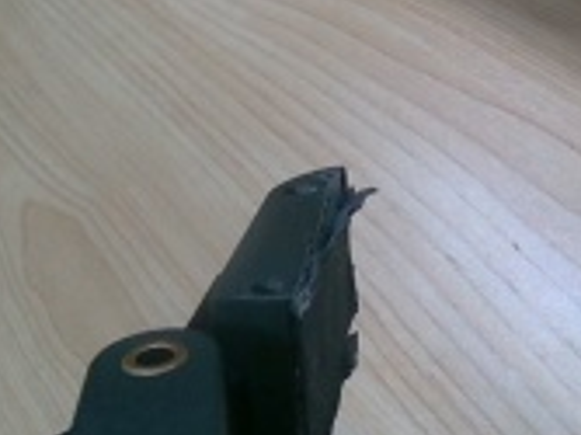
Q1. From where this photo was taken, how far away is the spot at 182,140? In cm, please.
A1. Somewhere near 26.3 centimeters.

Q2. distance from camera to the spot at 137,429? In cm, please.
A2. About 6.5 centimeters.

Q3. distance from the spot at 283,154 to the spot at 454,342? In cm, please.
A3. Straight line: 8.7 centimeters.

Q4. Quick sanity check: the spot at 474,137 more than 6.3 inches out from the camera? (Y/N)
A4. Y

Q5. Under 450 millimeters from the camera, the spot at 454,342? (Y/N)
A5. Y

